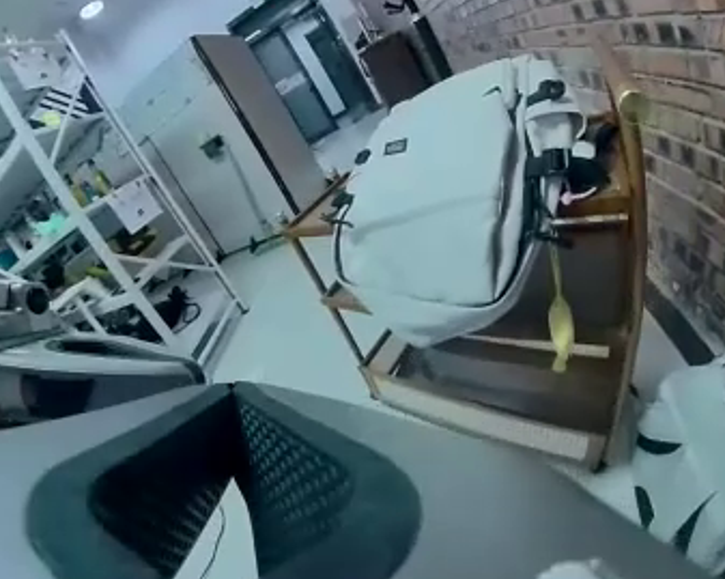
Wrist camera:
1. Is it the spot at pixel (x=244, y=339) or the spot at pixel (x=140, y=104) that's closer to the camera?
the spot at pixel (x=244, y=339)
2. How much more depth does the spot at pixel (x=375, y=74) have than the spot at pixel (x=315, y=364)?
1.39 m
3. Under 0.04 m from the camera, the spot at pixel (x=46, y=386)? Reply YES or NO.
NO
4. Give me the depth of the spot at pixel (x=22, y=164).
0.85 m
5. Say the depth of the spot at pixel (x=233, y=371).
1.51 m
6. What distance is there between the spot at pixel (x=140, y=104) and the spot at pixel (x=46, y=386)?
3.04 m
